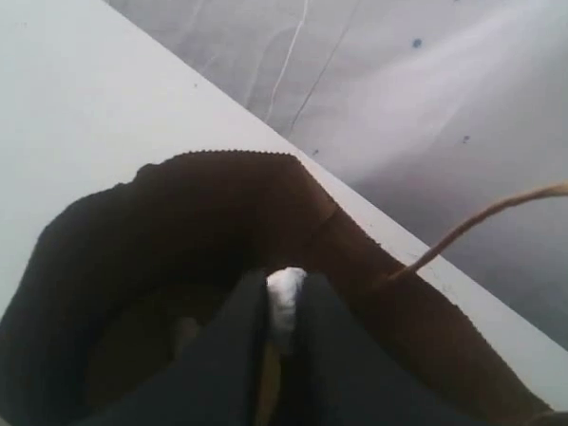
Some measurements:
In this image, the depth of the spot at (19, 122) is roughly 46.0 centimetres.
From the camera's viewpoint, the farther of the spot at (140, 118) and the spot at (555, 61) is the spot at (140, 118).
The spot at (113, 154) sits 47.4 centimetres from the camera.
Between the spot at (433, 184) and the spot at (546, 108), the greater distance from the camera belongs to the spot at (433, 184).
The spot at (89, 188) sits 44.4 centimetres from the camera.
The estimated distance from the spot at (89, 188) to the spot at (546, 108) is 45.9 centimetres.
